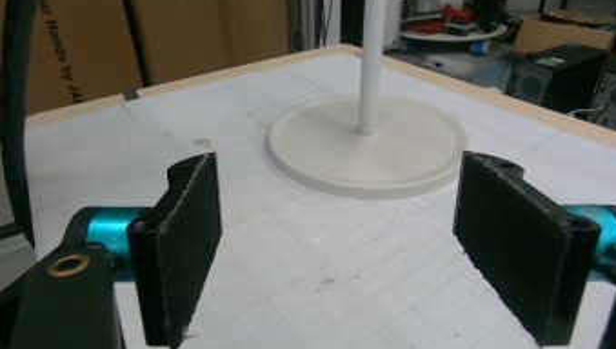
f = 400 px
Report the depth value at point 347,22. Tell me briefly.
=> 1.495 metres or so.
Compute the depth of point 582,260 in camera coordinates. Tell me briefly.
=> Point 582,260 sits about 0.069 metres away.
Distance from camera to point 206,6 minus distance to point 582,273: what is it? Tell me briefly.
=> Just about 1.654 metres.
